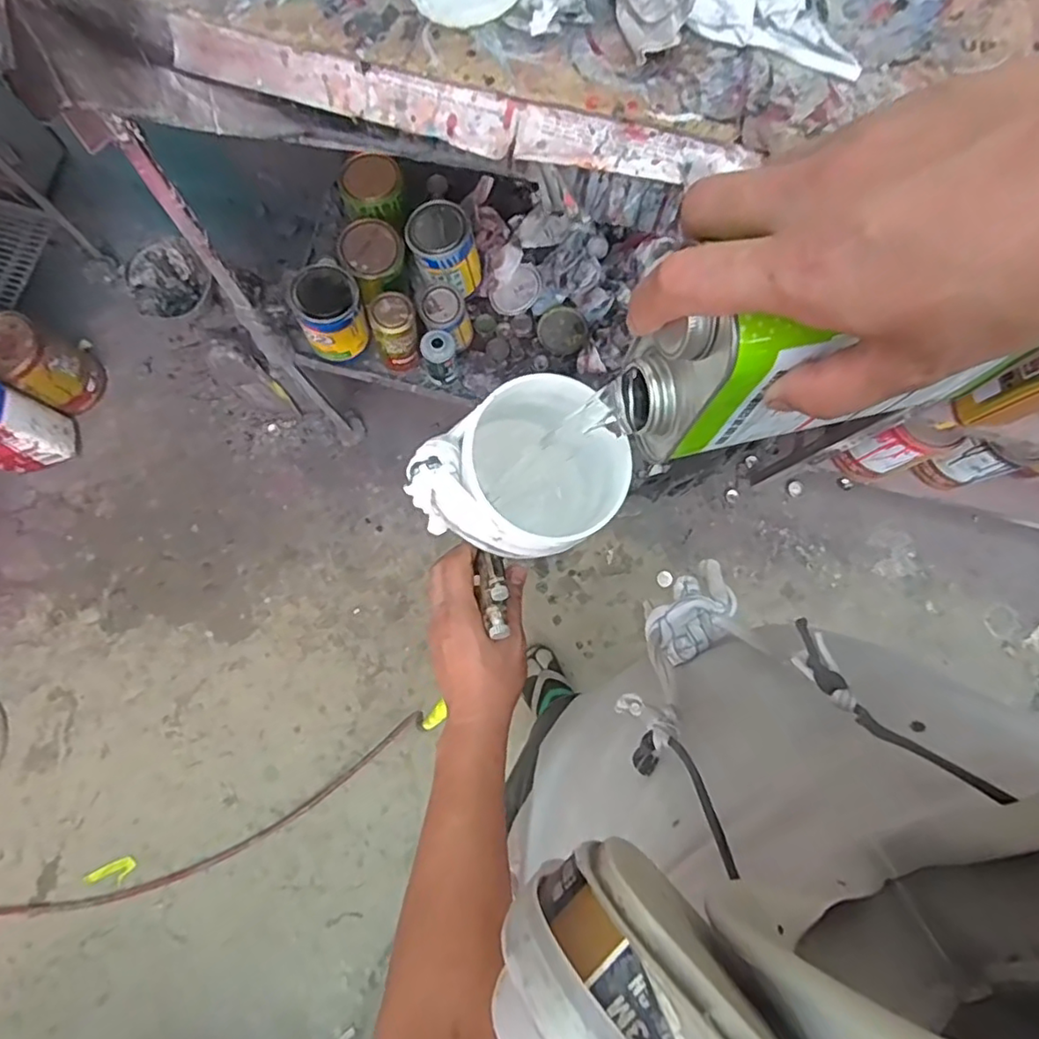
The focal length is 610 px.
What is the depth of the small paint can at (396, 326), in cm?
101.2
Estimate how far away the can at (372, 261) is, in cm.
101.6
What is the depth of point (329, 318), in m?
0.96
